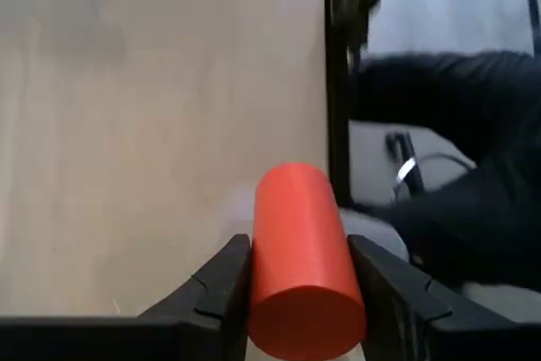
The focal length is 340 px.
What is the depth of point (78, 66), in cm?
27.3
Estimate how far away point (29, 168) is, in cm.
25.2
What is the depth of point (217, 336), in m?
0.060
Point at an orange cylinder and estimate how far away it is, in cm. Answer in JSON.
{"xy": [307, 321], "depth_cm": 7.9}
